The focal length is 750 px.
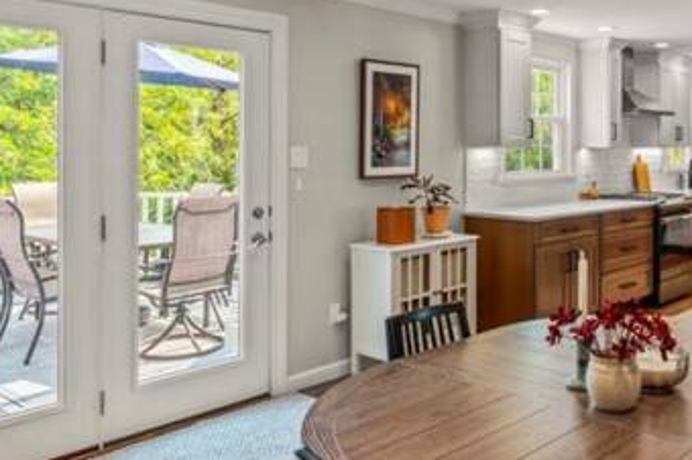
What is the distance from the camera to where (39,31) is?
3.44m

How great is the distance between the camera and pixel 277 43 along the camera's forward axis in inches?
162

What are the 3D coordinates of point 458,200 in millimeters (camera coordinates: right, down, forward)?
(811, -212, 5190)

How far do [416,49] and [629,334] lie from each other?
3445 mm

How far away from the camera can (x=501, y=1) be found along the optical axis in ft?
15.1

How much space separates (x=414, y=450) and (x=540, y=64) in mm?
4771

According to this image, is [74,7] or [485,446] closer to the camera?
[485,446]

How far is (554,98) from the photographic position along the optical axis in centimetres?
606

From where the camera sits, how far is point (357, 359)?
4.68 metres

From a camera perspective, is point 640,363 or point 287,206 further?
point 287,206

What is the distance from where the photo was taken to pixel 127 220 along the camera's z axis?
3.74 metres

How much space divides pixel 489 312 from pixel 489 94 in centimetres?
151

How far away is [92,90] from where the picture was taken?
3.57 meters

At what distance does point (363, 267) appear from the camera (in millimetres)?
4539

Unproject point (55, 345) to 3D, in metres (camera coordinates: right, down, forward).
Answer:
(-1.21, 0.48, 3.64)

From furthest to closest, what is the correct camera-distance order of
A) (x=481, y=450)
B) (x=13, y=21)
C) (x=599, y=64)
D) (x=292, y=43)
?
(x=599, y=64)
(x=292, y=43)
(x=13, y=21)
(x=481, y=450)

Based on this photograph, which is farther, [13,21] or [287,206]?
[287,206]

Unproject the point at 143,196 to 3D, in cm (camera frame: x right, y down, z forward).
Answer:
(-92, -18, 380)

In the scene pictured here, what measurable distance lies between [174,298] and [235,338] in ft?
1.38

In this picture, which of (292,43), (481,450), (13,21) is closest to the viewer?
(481,450)

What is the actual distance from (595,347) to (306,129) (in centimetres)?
279

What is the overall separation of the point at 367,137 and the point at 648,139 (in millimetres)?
3593

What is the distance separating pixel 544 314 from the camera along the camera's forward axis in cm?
495
